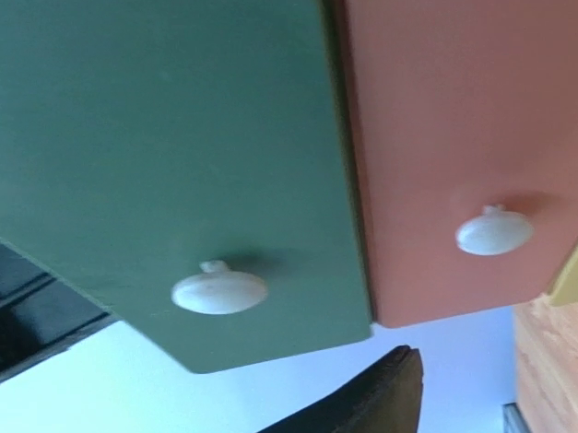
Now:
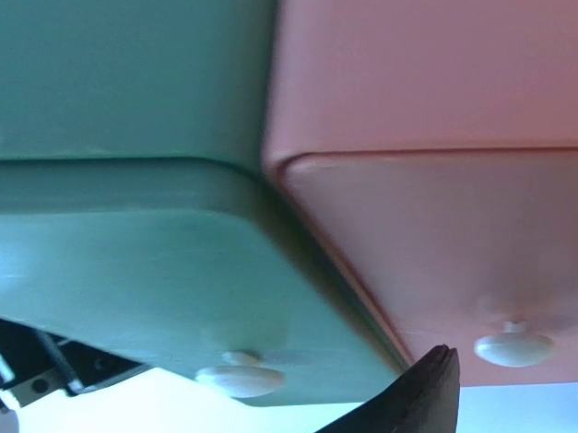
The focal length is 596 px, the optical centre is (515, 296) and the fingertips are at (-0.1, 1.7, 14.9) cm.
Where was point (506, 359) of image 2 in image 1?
[486, 245]
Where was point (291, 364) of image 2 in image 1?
[275, 273]
